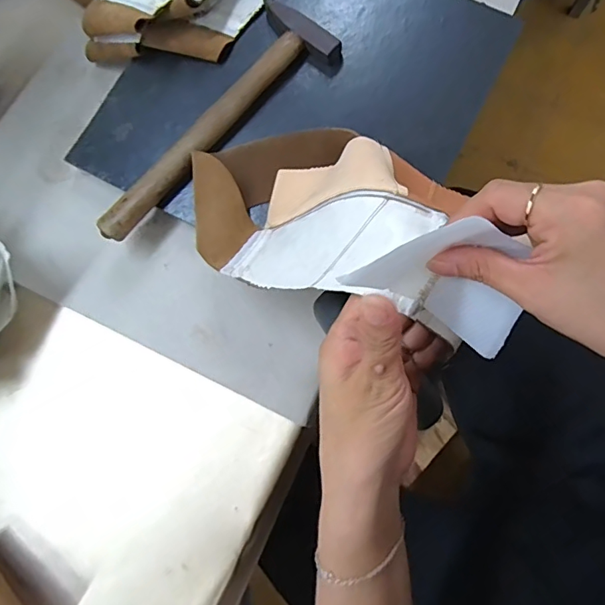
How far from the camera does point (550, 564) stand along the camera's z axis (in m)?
0.367

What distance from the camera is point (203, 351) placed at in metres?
0.419

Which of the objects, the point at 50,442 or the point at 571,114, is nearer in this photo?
the point at 50,442

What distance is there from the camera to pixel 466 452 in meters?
0.588

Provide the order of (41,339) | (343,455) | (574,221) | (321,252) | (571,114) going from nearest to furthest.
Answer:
(574,221), (343,455), (321,252), (41,339), (571,114)

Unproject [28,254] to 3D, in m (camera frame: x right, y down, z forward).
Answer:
(-0.232, -0.046, 0.446)

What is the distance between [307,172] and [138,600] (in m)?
0.349

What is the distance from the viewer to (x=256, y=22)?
0.420 meters

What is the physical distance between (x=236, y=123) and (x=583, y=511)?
445mm

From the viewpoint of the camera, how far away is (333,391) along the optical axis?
0.830 ft

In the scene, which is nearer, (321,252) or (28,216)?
(321,252)

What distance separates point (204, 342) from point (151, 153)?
0.172m

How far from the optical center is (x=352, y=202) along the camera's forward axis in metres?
0.311

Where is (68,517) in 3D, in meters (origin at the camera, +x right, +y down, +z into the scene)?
(-0.175, 0.161, 0.419)

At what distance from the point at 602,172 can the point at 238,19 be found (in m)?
1.050

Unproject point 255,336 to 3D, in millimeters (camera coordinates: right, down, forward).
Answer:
(-36, 26, 418)

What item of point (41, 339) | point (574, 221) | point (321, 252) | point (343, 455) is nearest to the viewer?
point (574, 221)

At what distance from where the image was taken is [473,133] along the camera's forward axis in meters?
1.085

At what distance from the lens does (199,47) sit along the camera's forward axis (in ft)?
1.366

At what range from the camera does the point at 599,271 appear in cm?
19.7

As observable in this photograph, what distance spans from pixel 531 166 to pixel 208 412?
1.042 meters

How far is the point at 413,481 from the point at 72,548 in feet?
1.160

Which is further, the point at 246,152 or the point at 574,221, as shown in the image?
the point at 246,152
